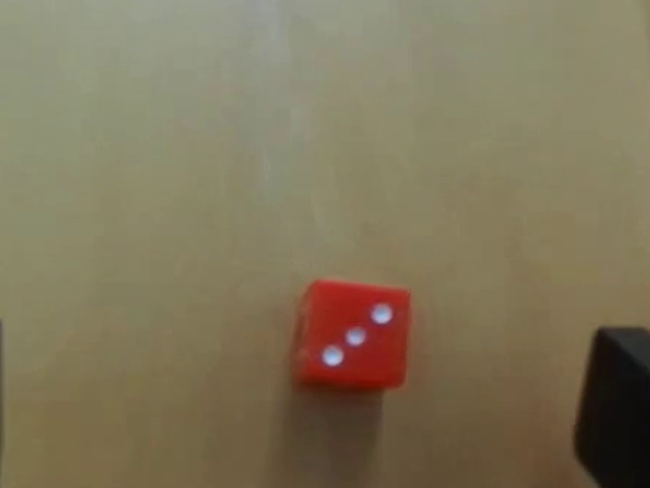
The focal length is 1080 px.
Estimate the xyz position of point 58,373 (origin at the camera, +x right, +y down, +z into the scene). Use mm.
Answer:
(-45, 22, 179)

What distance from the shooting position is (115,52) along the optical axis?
0.190 metres

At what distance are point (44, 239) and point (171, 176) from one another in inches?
0.97

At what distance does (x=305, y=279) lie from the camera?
0.188m

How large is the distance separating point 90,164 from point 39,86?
0.056ft

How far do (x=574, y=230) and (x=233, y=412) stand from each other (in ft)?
0.215

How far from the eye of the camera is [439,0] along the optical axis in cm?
20.0

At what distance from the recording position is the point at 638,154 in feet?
0.659

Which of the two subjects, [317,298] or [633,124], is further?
[633,124]

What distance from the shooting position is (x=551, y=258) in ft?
0.641

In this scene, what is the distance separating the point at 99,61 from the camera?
0.189 m

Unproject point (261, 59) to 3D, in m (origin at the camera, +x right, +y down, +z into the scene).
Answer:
(-0.012, -0.033, 0.194)

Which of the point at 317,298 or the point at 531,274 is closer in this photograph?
the point at 317,298

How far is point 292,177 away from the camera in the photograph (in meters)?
0.191

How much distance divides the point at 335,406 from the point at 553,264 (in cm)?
4.4

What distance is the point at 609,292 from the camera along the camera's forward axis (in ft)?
0.643

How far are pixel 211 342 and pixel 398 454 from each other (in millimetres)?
36

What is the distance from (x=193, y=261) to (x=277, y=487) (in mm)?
40

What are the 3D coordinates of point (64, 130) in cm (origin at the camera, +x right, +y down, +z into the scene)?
(-4.6, -2.0, 18.6)

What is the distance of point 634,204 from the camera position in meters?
0.199
